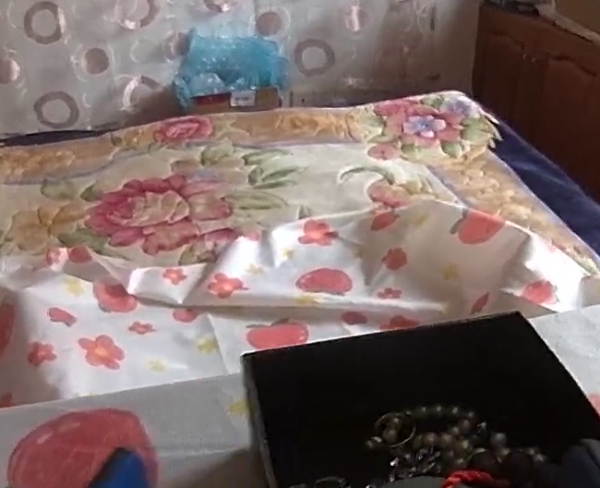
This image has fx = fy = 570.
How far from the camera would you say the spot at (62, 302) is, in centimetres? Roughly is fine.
Roughly 65 centimetres from the viewpoint.
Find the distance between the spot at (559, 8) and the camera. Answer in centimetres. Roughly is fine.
Looks like 165 centimetres.
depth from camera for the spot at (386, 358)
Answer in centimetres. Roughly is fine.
About 23 centimetres.
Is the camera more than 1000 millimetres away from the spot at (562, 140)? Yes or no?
yes
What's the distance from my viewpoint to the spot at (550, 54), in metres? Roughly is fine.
Depth: 1.72 metres.
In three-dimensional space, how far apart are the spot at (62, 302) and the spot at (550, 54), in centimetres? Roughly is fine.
171 centimetres
